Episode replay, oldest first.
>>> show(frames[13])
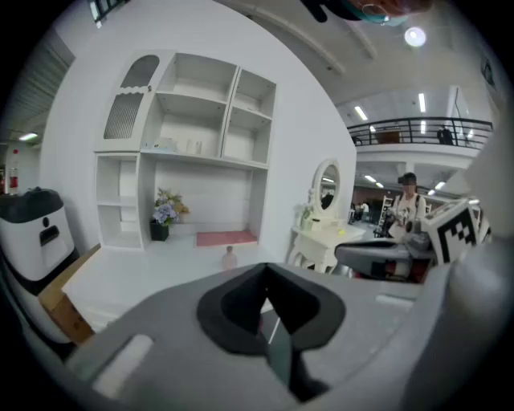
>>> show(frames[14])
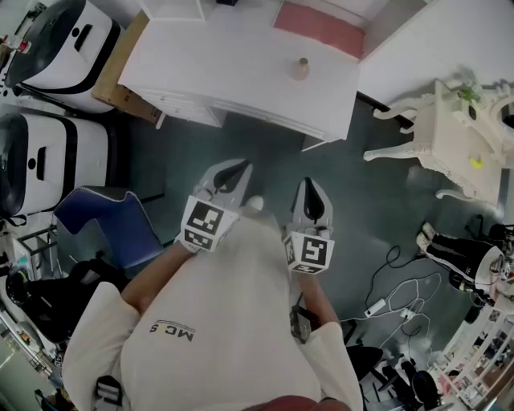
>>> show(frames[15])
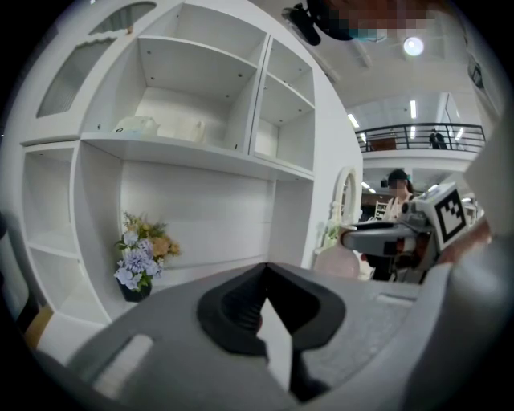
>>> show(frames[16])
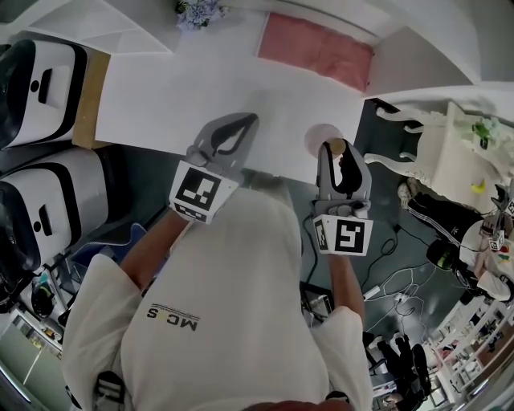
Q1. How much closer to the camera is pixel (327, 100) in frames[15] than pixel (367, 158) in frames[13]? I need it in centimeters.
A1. 222.2 cm

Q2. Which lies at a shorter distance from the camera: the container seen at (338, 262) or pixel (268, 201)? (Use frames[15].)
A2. the container seen at (338, 262)

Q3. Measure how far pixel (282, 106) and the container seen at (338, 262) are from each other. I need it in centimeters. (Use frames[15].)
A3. approximately 58.6 cm

